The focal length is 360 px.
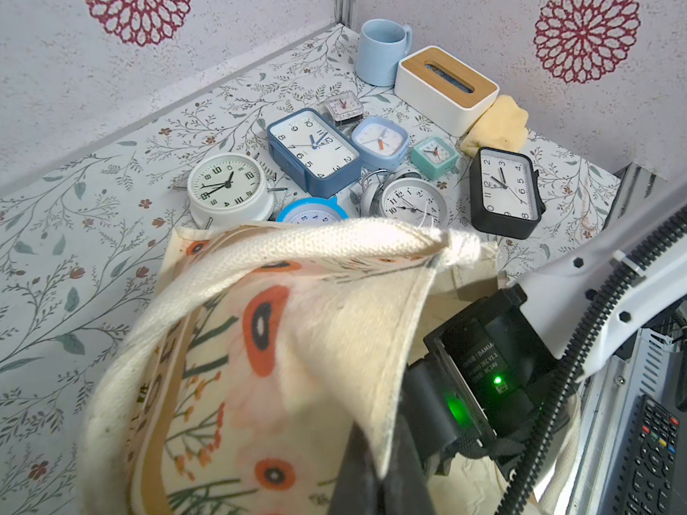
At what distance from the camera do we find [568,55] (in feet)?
1.97

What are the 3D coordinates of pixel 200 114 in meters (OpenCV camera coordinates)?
(-0.239, -0.231, 0.631)

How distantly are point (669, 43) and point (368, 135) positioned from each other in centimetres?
50.8

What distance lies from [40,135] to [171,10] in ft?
0.85

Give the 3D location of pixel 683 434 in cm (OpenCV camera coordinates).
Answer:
(41.2, 20.2, 39.9)

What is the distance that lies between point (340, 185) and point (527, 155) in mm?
322

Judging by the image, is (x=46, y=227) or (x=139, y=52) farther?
(x=139, y=52)

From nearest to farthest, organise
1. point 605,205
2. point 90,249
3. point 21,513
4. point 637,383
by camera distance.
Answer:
point 21,513
point 637,383
point 90,249
point 605,205

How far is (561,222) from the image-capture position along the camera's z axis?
54.6cm

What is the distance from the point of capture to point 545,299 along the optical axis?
0.19 metres

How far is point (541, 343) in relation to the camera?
190mm

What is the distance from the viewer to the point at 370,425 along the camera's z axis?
0.269 ft

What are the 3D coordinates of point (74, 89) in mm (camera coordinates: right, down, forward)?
(-381, -228, 548)

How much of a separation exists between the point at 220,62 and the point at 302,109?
0.727 feet

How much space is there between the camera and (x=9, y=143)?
0.53 metres

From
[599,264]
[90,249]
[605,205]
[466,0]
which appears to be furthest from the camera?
[466,0]

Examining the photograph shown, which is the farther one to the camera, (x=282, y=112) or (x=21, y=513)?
(x=282, y=112)

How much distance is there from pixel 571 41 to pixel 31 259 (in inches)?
34.69

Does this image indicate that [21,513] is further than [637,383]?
No

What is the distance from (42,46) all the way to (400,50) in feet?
1.74

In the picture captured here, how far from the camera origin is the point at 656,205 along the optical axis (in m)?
0.17

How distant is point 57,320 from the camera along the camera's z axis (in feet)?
1.48

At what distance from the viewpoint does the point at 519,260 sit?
51.0 centimetres
